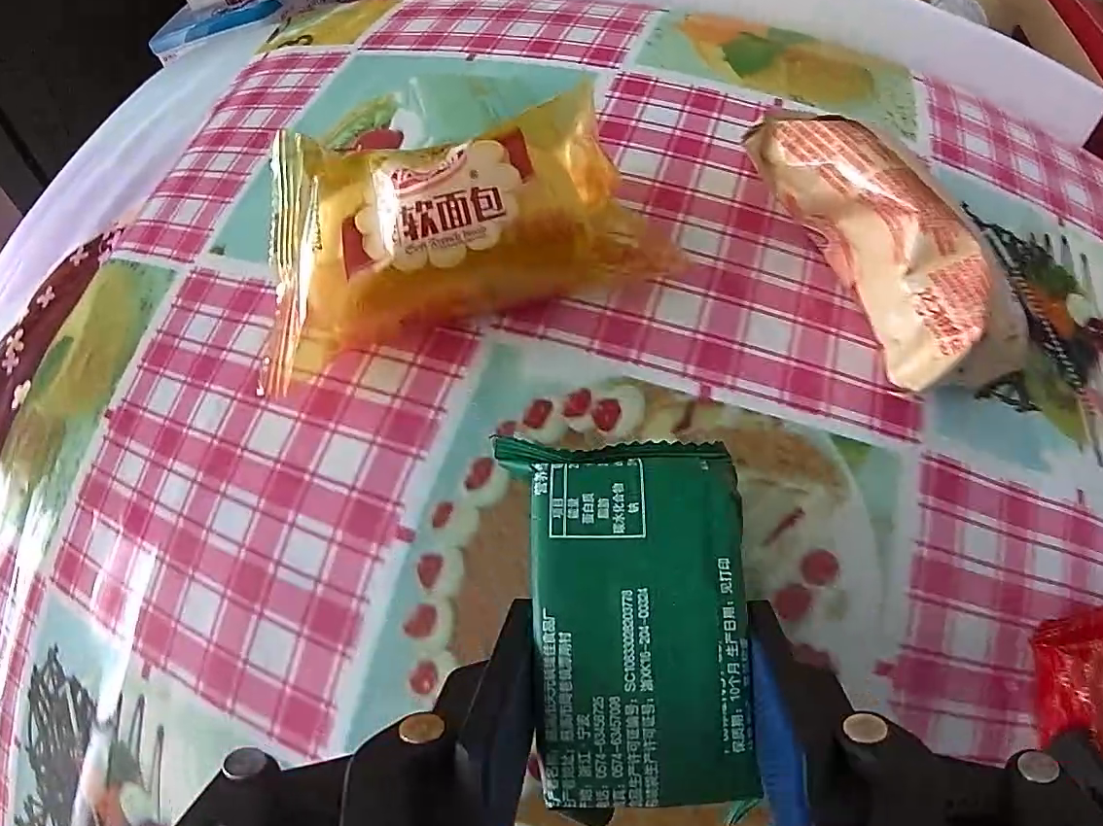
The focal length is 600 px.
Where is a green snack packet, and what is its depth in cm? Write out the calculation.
Location: (635, 532)
Edges: (535, 633), (744, 603)
Apparent size = √((744 − 535)² + (633 − 603)²) = 211 px
Real size ≈ 3.8 cm
Distance from the camera = focal length × real size ÷ apparent size = 600 × 3.8 ÷ 211 = 10.8 cm
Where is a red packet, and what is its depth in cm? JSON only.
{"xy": [1100, 663], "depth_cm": 11.1}
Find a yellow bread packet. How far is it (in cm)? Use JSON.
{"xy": [386, 242], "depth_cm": 12.1}
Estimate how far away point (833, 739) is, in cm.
7.3
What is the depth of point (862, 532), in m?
0.141
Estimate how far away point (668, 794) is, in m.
0.090
